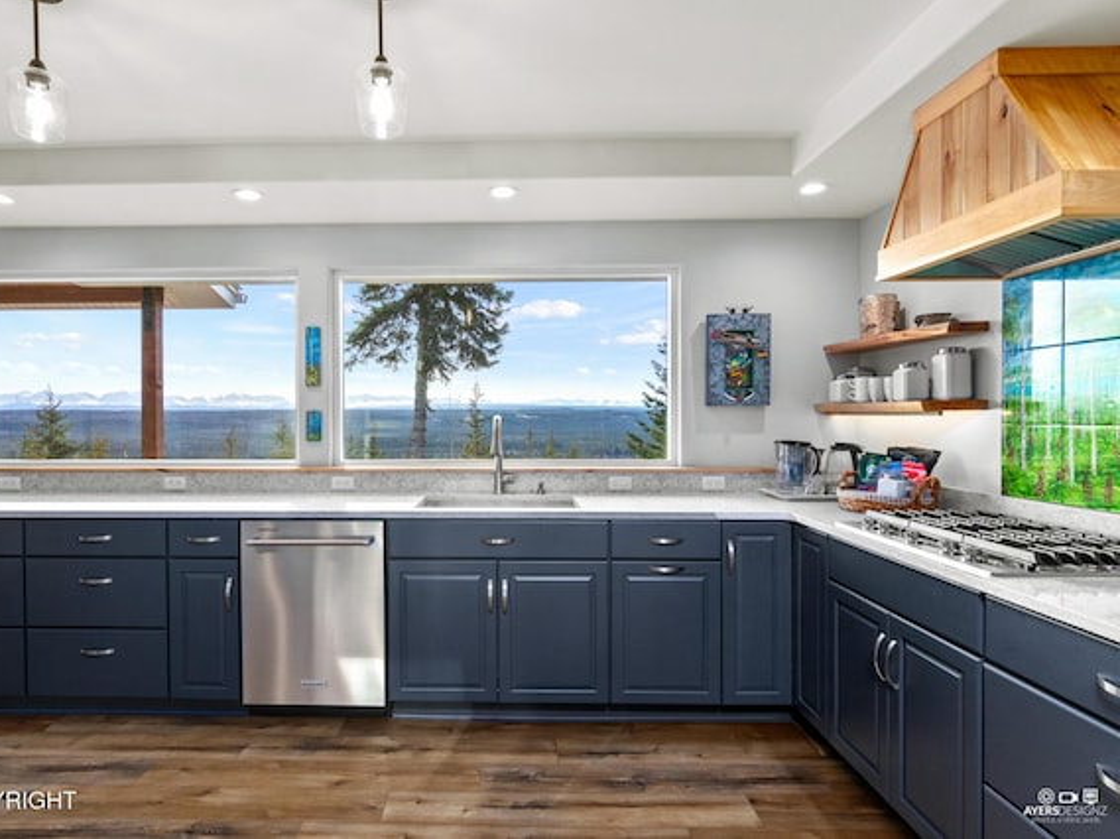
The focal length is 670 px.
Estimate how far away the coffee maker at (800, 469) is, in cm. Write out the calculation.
Opposite edges: (797, 440), (797, 491)
Actual size ≈ 25.0 cm
Size in pixels = 491 - 440 = 51 px
Depth = focal length · actual size / size in pixels = 670 · 25.0 / 51 = 328.4 cm
